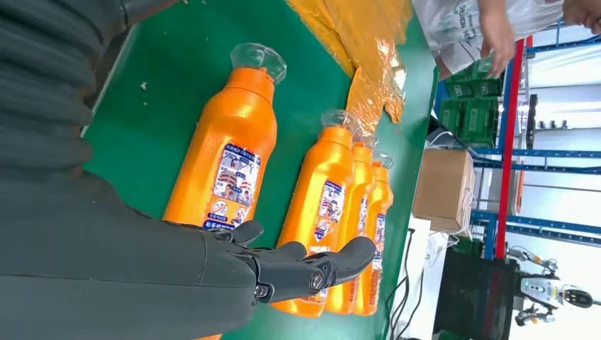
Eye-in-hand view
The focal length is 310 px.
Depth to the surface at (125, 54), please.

Roughly 0.245 m

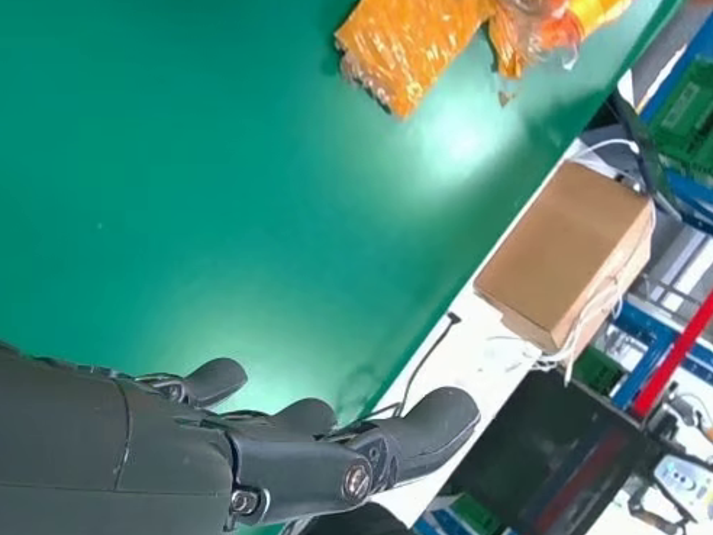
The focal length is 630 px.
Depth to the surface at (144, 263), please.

Roughly 0.384 m

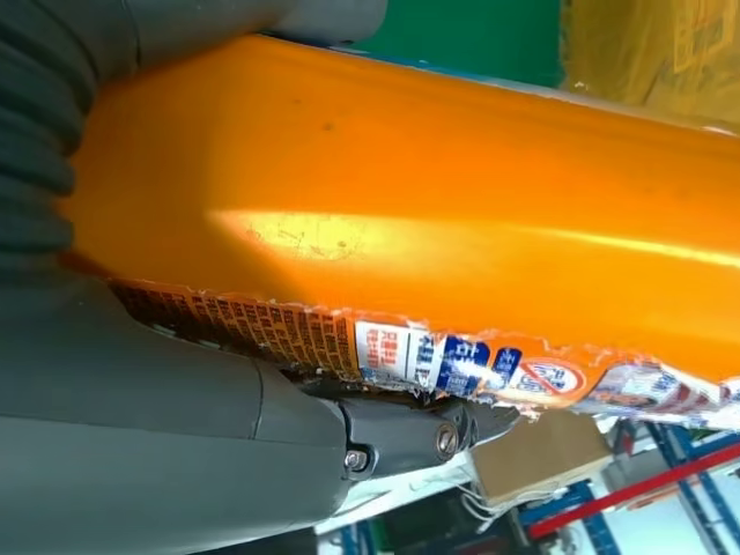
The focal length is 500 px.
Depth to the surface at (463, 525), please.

Roughly 1.782 m

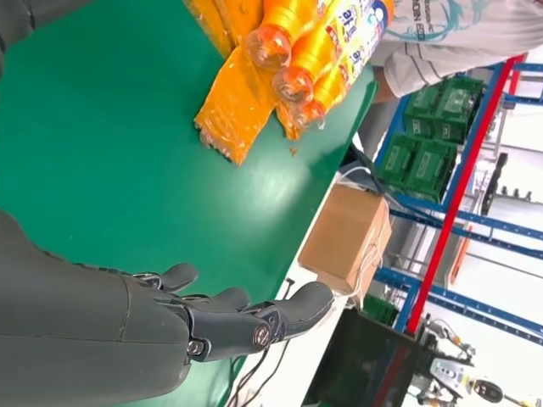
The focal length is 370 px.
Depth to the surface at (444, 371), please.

Roughly 3.290 m

